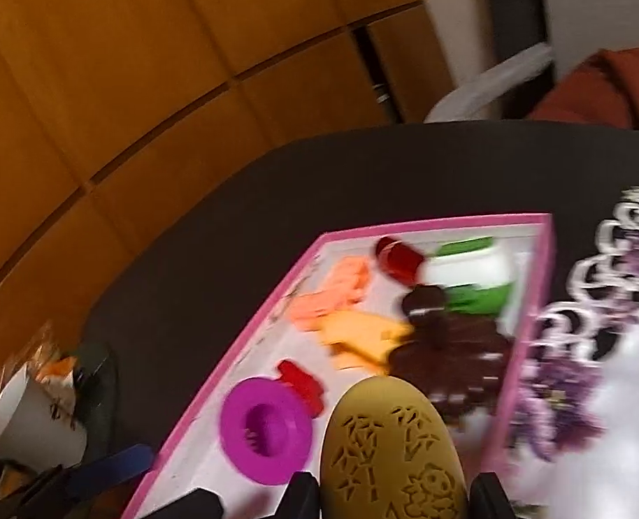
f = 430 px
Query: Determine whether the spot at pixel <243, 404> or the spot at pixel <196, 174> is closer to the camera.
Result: spot at pixel <243, 404>
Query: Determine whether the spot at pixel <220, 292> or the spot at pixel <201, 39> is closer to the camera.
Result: spot at pixel <220, 292>
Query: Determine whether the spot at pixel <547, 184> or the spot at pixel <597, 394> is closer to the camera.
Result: spot at pixel <597, 394>
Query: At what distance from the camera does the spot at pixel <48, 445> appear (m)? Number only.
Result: 0.327
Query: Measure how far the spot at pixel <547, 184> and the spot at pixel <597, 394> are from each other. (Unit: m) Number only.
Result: 0.221
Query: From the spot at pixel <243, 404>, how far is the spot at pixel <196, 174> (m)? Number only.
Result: 0.782
